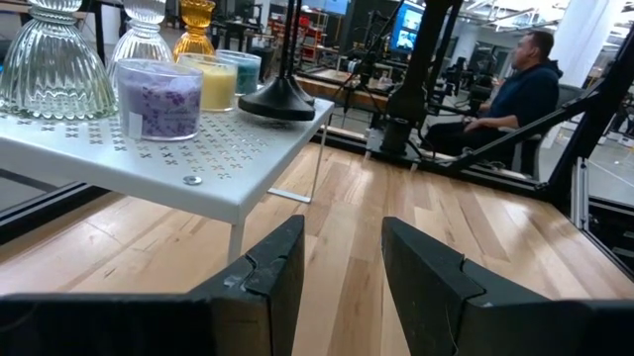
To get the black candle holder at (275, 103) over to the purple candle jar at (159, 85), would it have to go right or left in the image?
left
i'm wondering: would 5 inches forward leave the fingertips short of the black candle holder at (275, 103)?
yes
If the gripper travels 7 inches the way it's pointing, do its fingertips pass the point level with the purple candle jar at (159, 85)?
yes
